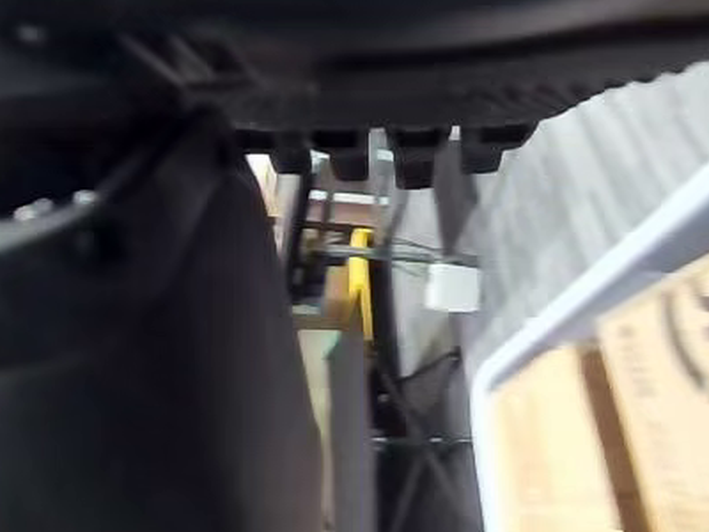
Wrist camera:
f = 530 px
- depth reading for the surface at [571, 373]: 379 millimeters
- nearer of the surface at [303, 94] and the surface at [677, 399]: the surface at [303, 94]
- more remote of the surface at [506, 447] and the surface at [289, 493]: the surface at [506, 447]
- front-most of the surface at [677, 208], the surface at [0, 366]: the surface at [0, 366]
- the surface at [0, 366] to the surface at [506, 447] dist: 465 millimeters
